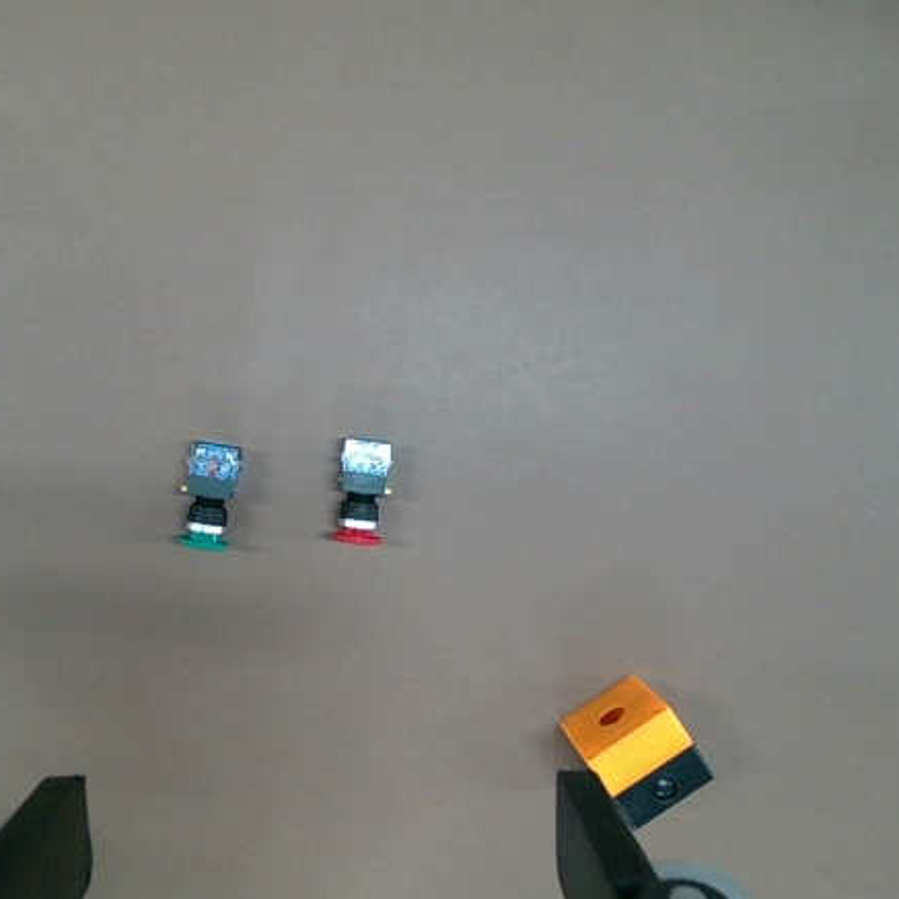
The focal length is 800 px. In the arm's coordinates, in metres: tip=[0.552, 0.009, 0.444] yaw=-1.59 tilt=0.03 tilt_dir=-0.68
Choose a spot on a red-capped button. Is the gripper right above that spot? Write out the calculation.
Red-capped button: at (363, 486)
Going straight down, the gripper lands at: (343, 525)
Gap right in the image ≈ 0.014 m
Gap up in the image ≈ 0.028 m
Image right, in the arm's axes = (cos(yaw), sin(yaw)) = (cos(-1.59), sin(-1.59)) = (-0.019, -1.000)
Image up, in the arm's axes = (-sin(yaw), cos(yaw)) = (1.000, -0.019)
Move = gap right × image right + gap up × image up = 0.014 × (-0.019, -1.000) + 0.028 × (1.000, -0.019) = (0.028, -0.015) m
Goal = tip + move = (0.552, 0.009) + (0.028, -0.015) = (0.580, -0.006) m
Distance to move = √(0.028² + (-0.015)²) = 0.032 m
Lined up (within 0.02 m)? 0.032 ≥ 0.02, so no
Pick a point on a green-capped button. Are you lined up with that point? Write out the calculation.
Green-capped button: at (208, 490)
Going straight down, the gripper lands at: (343, 525)
Gap right in the image ≈ -0.098 m
Gap up in the image ≈ 0.027 m
Image right, in the arm's axes = (cos(yaw), sin(yaw)) = (cos(-1.59), sin(-1.59)) = (-0.019, -1.000)
Image up, in the arm's axes = (-sin(yaw), cos(yaw)) = (1.000, -0.019)
Move = gap right × image right + gap up × image up = -0.098 × (-0.019, -1.000) + 0.027 × (1.000, -0.019) = (0.029, 0.097) m
Goal = tip + move = (0.552, 0.009) + (0.029, 0.097) = (0.581, 0.106) m
Distance to move = √(0.029² + 0.097²) = 0.101 m
Lined up (within 0.02 m)? 0.101 ≥ 0.02, so no
